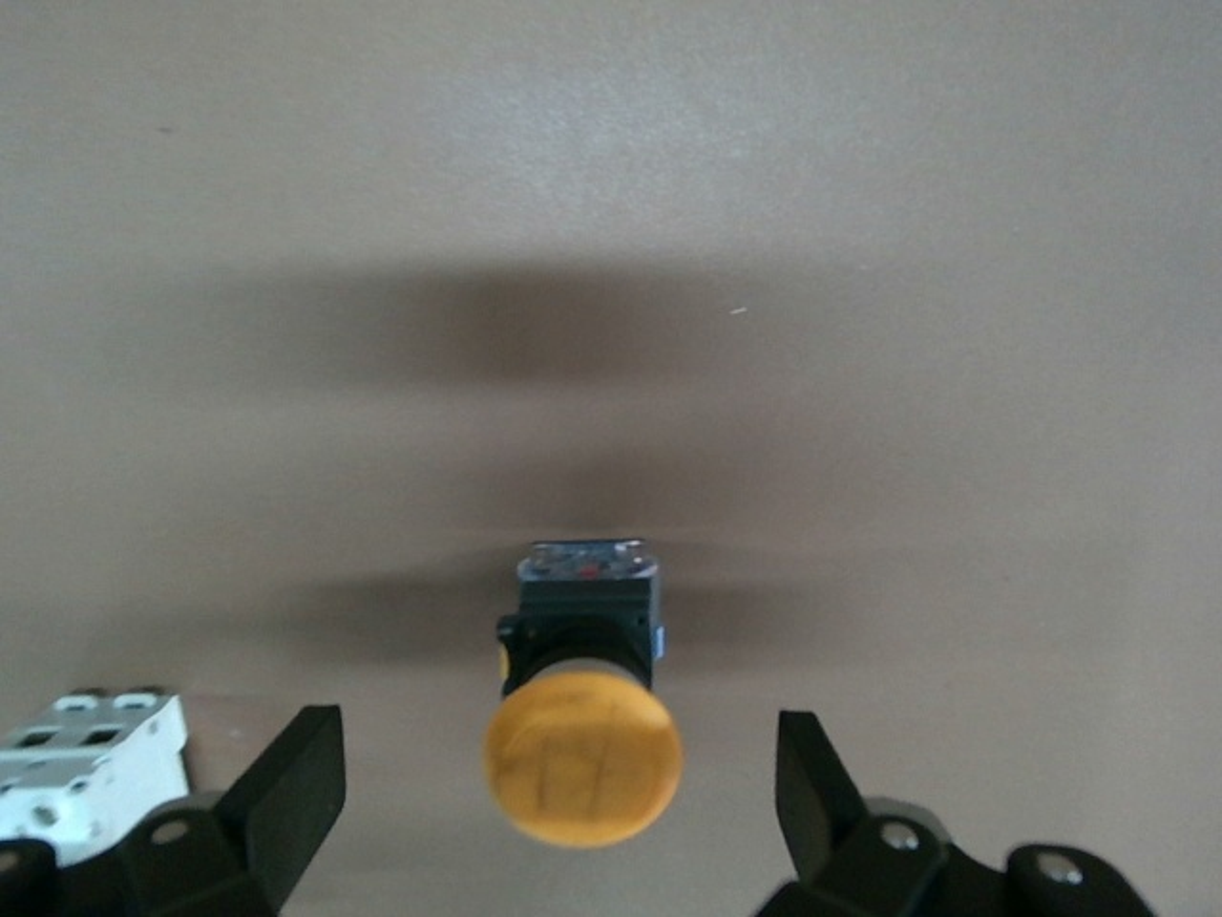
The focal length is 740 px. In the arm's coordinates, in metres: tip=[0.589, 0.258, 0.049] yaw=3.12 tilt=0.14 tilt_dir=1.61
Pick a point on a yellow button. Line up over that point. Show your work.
Yellow button: at (581, 761)
Going straight down, the gripper lands at: (567, 730)
Gap right in the image ~ 0.004 m
Gap up in the image ~ 0.008 m, after correcting for the viewing angle (in raw pixels, the point is below the landing spot)
Image right, in the arm's axes = (cos(yaw), sin(yaw)) = (cos(3.12), sin(3.12)) = (-1.000, 0.022)
Image up, in the arm's axes = (-sin(yaw), cos(yaw)) = (-0.022, -1.000)
Move = gap right * image right + gap up * image up = 0.004 * (-1.000, 0.022) + 0.008 * (-0.022, -1.000) = (-0.004, -0.008) m
Goal = tip + move = (0.589, 0.258) + (-0.004, -0.008) = (0.585, 0.250) m
Distance to move = sqrt((-0.004)**2 + (-0.008)**2) = 0.009 m
Lined up to begin with (within 0.02 m)? 0.009 < 0.02, so yes
